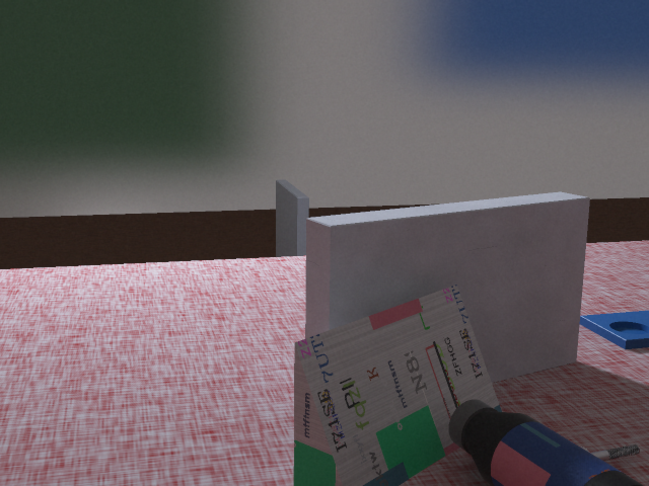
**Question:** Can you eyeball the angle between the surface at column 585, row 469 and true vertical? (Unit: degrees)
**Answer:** about 75 degrees

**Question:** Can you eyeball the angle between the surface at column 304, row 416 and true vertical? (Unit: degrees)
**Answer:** about 0 degrees

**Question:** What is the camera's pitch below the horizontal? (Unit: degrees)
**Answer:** about 13 degrees

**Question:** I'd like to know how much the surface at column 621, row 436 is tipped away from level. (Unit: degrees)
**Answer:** about 0 degrees

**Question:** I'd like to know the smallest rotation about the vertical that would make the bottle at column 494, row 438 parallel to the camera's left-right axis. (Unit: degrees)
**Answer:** about 65 degrees

